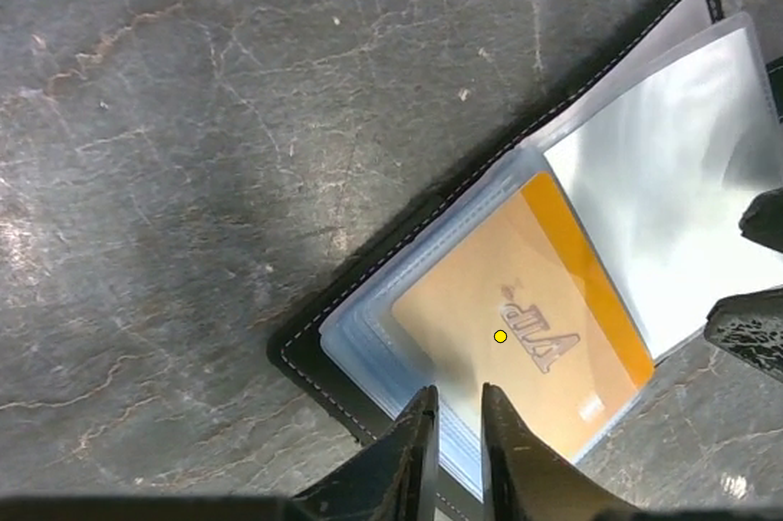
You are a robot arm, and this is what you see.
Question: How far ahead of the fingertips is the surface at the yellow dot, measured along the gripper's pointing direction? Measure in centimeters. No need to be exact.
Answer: 2

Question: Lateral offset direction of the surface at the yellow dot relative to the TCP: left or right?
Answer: right

